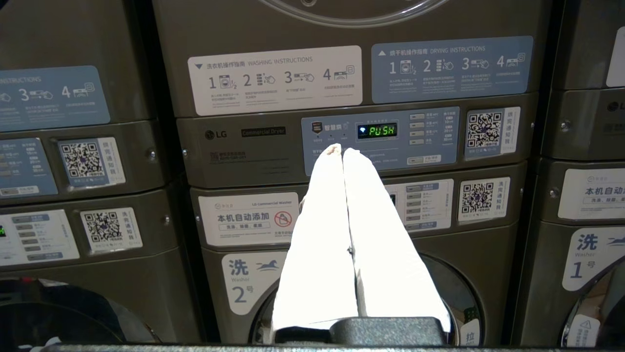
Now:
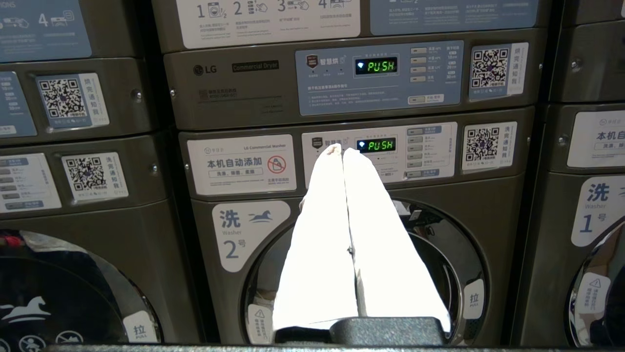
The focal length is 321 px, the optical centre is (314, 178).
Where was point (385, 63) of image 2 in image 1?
[385, 128]
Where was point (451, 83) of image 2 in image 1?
[448, 144]
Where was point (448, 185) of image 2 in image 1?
[445, 235]
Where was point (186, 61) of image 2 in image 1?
[198, 127]
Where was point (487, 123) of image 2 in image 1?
[481, 179]
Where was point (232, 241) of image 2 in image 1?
[240, 287]
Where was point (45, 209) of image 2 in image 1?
[64, 260]
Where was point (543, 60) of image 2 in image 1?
[534, 120]
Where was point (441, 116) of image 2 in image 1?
[438, 174]
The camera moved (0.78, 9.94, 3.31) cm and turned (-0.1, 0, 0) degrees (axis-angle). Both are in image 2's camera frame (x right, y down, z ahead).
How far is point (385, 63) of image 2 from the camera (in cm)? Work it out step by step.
In image 1: (385, 128)
Lens distortion: small
Without the rotation = (385, 128) rotated by (0.1, 0, 0) degrees = (385, 127)
Shift in y = 127 − 63 = 64 px
Pixels from centre = 127 − 178 = -51 px
Depth = (focal length × move down − pixels from centre × move ahead) ÷ shift = (321 × 9.94 − (-51) × 3.31) ÷ 64 = (3190.74 − (-168.81)) ÷ 64 = 3359.55 ÷ 64 = 52.5 cm
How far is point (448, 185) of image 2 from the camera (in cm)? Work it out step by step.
In image 1: (445, 235)
Lens distortion: small
Without the rotation = (445, 235) rotated by (0.1, 0, 0) degrees = (445, 234)
Shift in y = 234 − 185 = 49 px
Pixels from centre = 234 − 178 = 56 px
Depth = (focal length × move down − pixels from centre × move ahead) ÷ shift = (321 × 9.94 − 56 × 3.31) ÷ 49 = (3190.74 − 185.36) ÷ 49 = 3005.38 ÷ 49 = 61.3 cm
